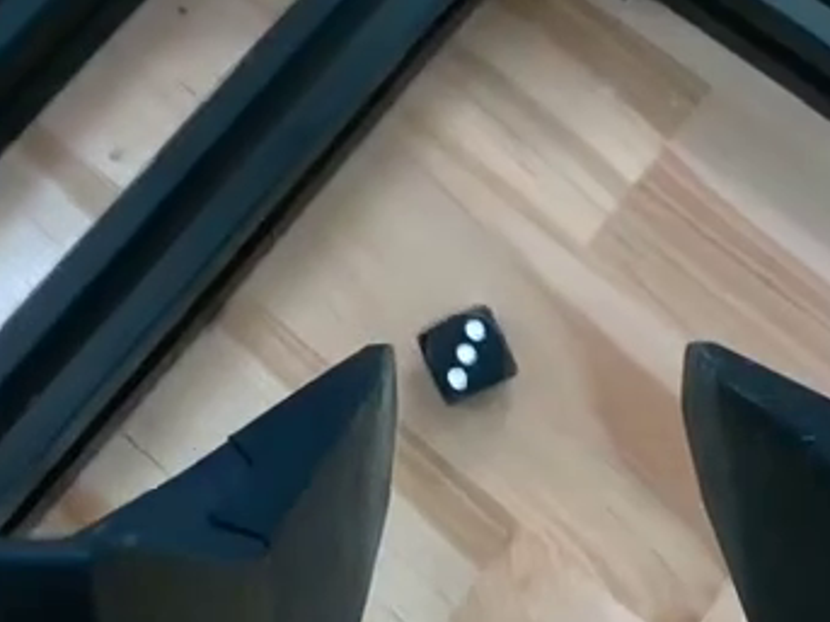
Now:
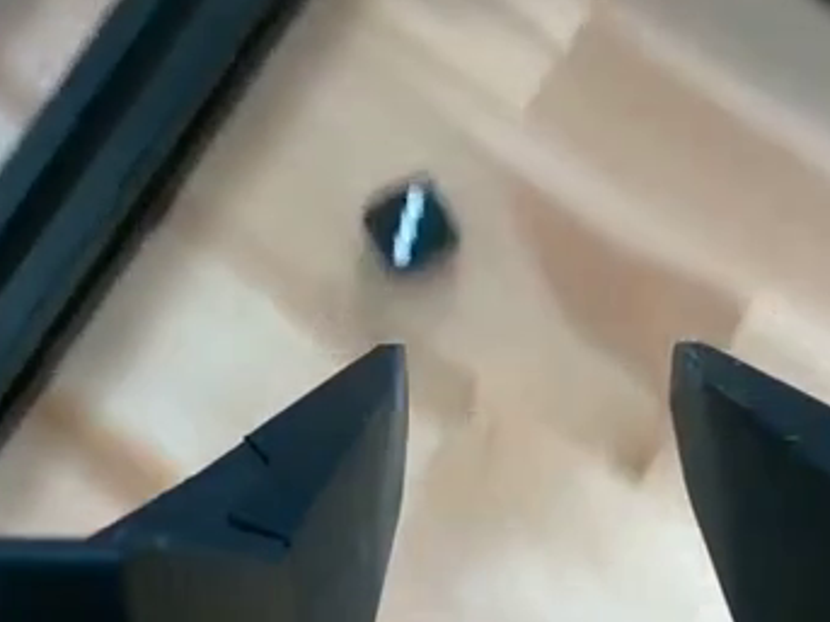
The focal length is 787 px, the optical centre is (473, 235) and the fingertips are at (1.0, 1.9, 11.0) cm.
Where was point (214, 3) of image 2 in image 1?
[303, 106]
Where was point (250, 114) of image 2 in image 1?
[317, 219]
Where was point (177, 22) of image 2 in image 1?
[268, 120]
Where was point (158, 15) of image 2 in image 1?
[249, 112]
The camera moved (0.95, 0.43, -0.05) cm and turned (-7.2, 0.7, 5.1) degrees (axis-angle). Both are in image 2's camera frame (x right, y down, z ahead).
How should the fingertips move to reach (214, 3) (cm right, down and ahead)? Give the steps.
Match in image 1: (303, 106)
Lens distortion: small
Corrected for the turn = (303, 106) rotated by (7.2, -0.7, -5.1) degrees = (272, 18)
Shift in x = 272 - 214 = 58 px
Pixels from centre = 272 - 473 = -201 px
Depth = (focal length * move right - pixels from centre * move ahead) / shift = (787 * 0.95 - (-201) * (-0.05)) / 58 = (747.65 - 10.05) / 58 = 737.6 / 58 = 12.7 cm
Right of the camera = (x - centre x) * depth / focal length = (214 - 473) * 12.7 / 787 = -4.2 cm
Down from the camera = (y - centre y) * depth / focal length = (3 - 235) * 12.7 / 787 = -3.7 cm
Offset = (right, down, depth) - fingertips = (-4.2, -3.7, 12.7) - (1.0, 1.9, 11.0) = (-5.2, -5.6, 1.7) cm
Between the fingers? no
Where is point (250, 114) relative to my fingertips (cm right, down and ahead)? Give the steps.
Match in image 1: (317, 219)
Lens distortion: small
Corrected for the turn = (317, 219) rotated by (7.2, -0.7, -5.1) degrees = (300, 134)
Shift in x = 300 - 250 = 50 px
Pixels from centre = 300 - 473 = -173 px
Depth = (focal length * move right - pixels from centre * move ahead) / shift = (787 * 0.95 - (-173) * (-0.05)) / 50 = (747.65 - 8.65) / 50 = 739 / 50 = 14.8 cm
Right of the camera = (x - centre x) * depth / focal length = (250 - 473) * 14.8 / 787 = -4.2 cm
Down from the camera = (y - centre y) * depth / focal length = (114 - 235) * 14.8 / 787 = -2.3 cm
Offset = (right, down, depth) - fingertips = (-4.2, -2.3, 14.8) - (1.0, 1.9, 11.0) = (-5.2, -4.2, 3.8) cm
Between the fingers? no
